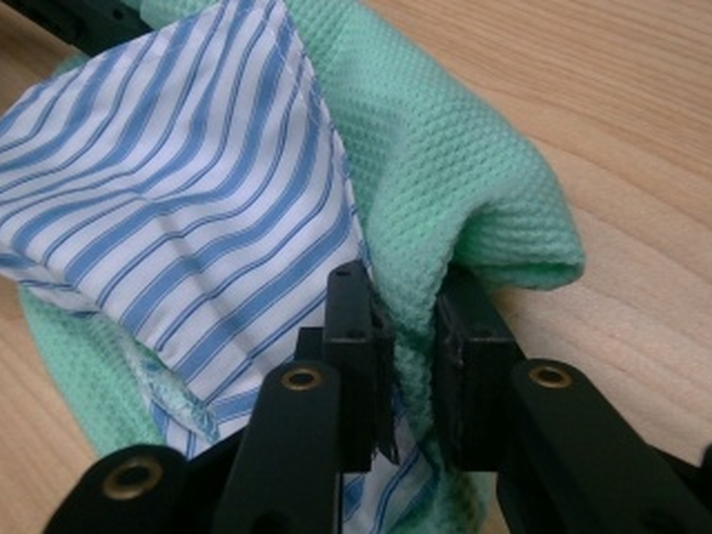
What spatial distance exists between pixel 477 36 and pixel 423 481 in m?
0.128

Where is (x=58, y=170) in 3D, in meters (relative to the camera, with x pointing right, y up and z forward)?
(-0.066, 0.022, 0.107)

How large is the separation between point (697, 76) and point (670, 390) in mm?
88

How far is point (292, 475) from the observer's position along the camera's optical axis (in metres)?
0.052

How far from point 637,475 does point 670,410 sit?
6.5 cm

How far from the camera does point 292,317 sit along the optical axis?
0.097 meters

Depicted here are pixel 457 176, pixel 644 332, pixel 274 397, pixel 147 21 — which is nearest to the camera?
pixel 274 397

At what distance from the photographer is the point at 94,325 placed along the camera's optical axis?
0.105m

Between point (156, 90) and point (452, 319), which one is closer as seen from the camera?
point (452, 319)

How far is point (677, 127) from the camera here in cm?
12.7

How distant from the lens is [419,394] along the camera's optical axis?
0.090 metres

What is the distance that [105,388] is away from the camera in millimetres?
100

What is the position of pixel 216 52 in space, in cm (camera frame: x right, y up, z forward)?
(-3.1, 4.8, 10.9)

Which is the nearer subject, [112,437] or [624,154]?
[112,437]

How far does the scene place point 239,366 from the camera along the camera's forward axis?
91 mm

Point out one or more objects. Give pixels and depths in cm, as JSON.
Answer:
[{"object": "striped cloth", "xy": [163, 210], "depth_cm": 10.0}, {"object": "green cloth", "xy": [466, 190], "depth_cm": 8.4}]

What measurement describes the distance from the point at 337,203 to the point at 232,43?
0.045 metres

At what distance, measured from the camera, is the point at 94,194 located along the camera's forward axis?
0.101 m
